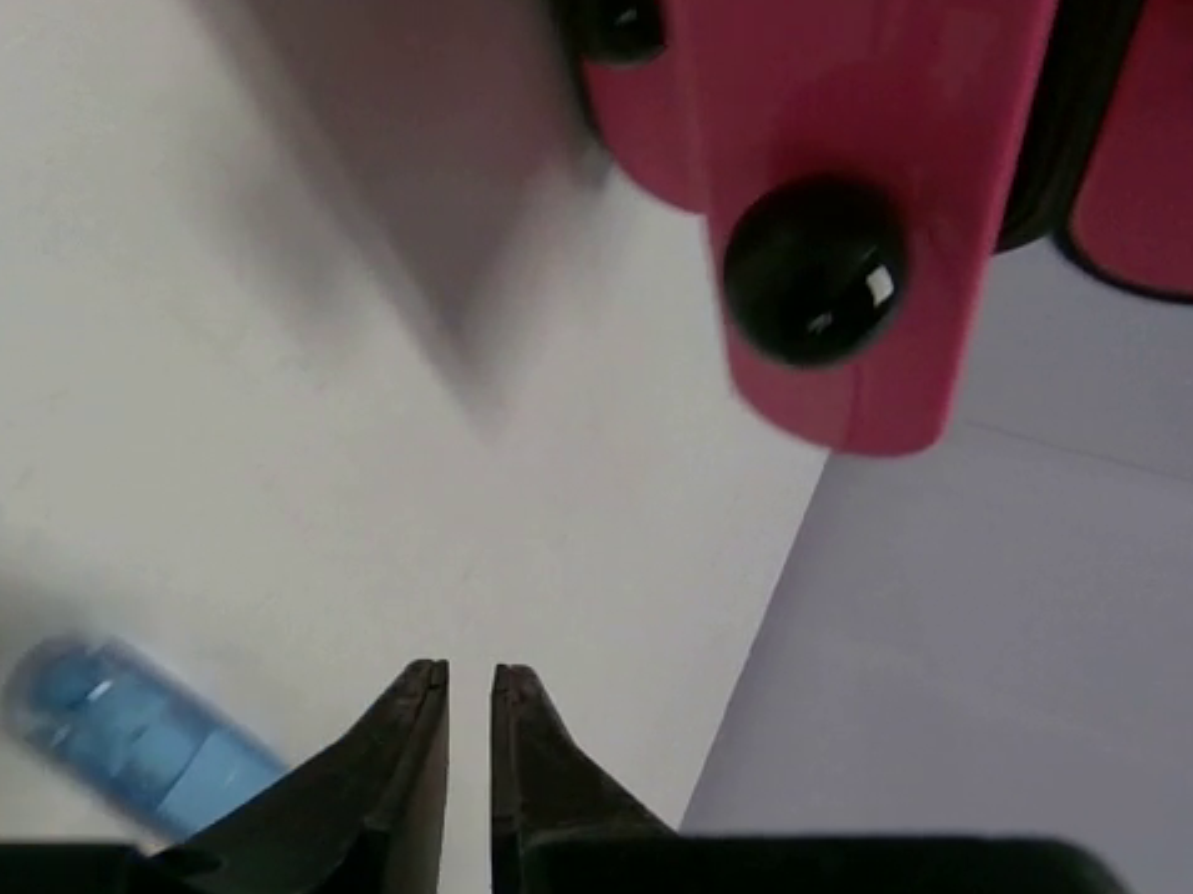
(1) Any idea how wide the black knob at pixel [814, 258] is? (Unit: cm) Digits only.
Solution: 2.8
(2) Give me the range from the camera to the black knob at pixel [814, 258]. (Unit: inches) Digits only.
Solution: 5.9
